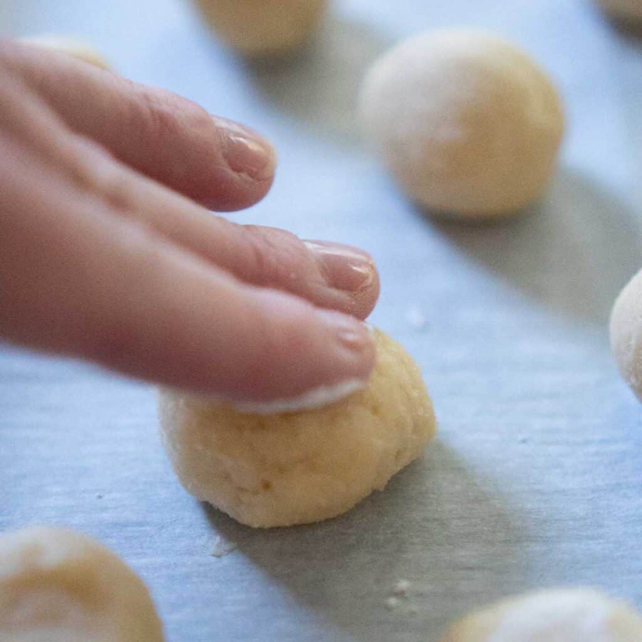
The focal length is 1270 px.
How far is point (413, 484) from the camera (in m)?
0.201
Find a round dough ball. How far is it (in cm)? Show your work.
Pixel: (300, 446)
Edge pixels: (177, 473), (433, 417)
Apparent size = sqrt((433 - 177)^2 + (473 - 417)^2) = 262 px
Actual size ≈ 3.9 cm
Distance from the camera = focal length * actual size / apparent size = 1270 * 3.9 / 262 = 18.9 cm
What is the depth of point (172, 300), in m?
0.157
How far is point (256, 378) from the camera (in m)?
0.161
